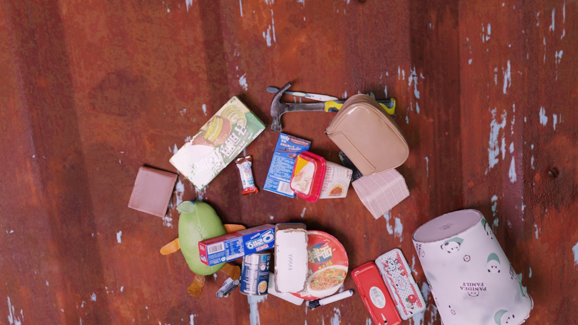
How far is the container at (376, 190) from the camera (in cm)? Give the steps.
Opposite edges: (362, 203), (401, 174)
Real size ≈ 12.5 cm
Size in pixels = √((401 - 362)² + (203 - 174)²) = 49 px
Focal length ≈ 410 px
Distance from the camera = focal length × real size / size in pixels = 410 × 12.5 / 49 = 104.6 cm
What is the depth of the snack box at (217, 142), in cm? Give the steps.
Opposite edges: (184, 176), (250, 110)
Real size ≈ 24.0 cm
Size in pixels = √((250 - 184)² + (176 - 110)²) = 93 px
Distance from the camera = focal length × real size / size in pixels = 410 × 24.0 / 93 = 105.8 cm
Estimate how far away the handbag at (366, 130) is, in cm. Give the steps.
Opposite edges: (344, 101), (402, 164)
Real size ≈ 21.0 cm
Size in pixels = √((402 - 344)² + (164 - 101)²) = 86 px
Distance from the camera = focal length × real size / size in pixels = 410 × 21.0 / 86 = 100.1 cm
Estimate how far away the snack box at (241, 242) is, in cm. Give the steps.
Opposite edges: (199, 255), (274, 234)
Real size ≈ 19.9 cm
Size in pixels = √((274 - 199)² + (255 - 234)²) = 78 px
Distance from the camera = focal length × real size / size in pixels = 410 × 19.9 / 78 = 104.6 cm
